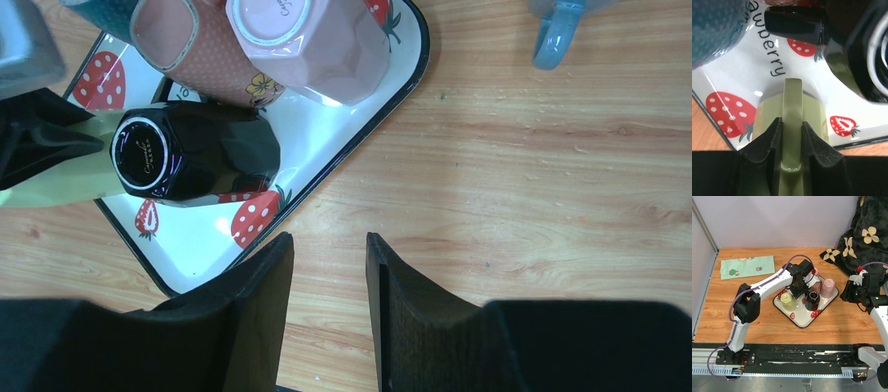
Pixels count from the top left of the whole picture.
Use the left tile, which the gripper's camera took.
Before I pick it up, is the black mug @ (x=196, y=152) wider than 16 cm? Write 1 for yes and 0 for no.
0
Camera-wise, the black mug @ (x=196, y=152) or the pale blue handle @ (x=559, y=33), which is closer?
The pale blue handle
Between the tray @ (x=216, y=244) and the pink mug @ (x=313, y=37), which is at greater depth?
The tray
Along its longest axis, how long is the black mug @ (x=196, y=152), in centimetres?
12.7 cm
